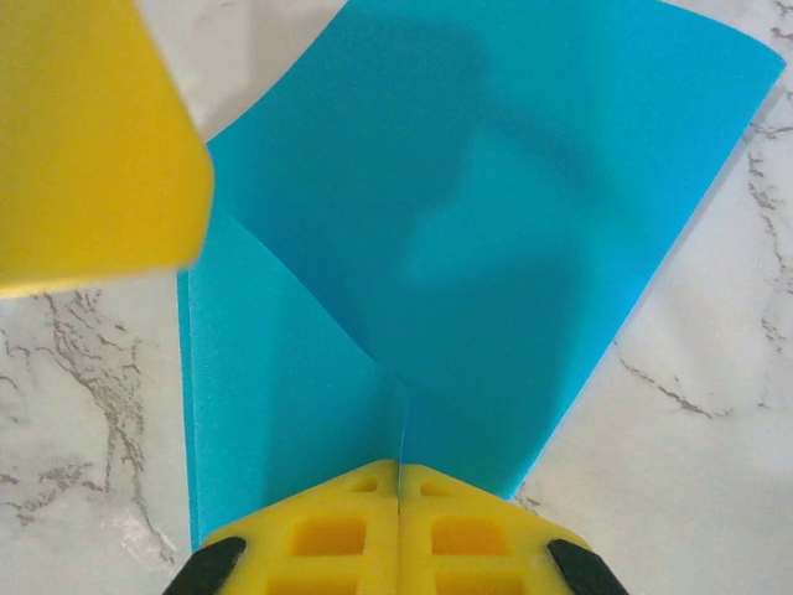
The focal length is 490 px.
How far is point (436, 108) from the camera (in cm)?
11.3
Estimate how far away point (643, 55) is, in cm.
10.9
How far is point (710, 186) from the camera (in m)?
0.104
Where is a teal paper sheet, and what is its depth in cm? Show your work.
Pixel: (461, 189)
Endpoints: (223, 132), (593, 366)
Apparent span = sqrt((593 - 223)^2 + (366 - 132)^2) = 438 px
Physical span: about 10.1 cm
Depth = focal length * physical span / apparent span = 490 * 10.1 / 438 = 11.3 cm
